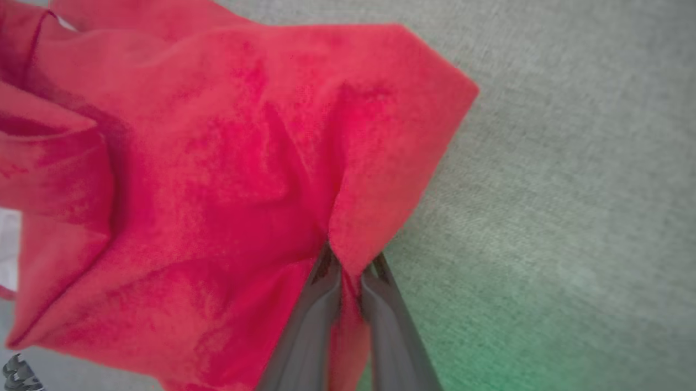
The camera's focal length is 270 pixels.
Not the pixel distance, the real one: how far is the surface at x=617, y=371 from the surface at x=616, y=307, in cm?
1.9
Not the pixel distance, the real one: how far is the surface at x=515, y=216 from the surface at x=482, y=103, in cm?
4.2
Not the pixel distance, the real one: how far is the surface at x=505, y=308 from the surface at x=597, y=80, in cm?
8.7
